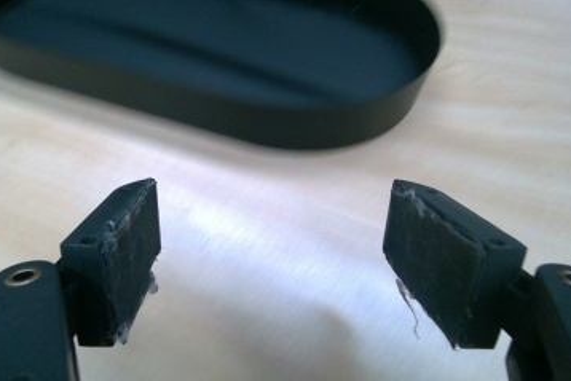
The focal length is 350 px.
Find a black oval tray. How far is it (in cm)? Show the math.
Location: (289, 74)
Opposite edges: (15, 73), (425, 73)
Apparent span = 425 − 15 = 410 px
True span ≈ 23.3 cm
Distance from the camera = focal length × true span ÷ apparent span = 350 × 23.3 ÷ 410 = 19.9 cm
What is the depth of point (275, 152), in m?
0.167
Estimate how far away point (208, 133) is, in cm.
17.0
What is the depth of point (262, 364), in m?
0.112
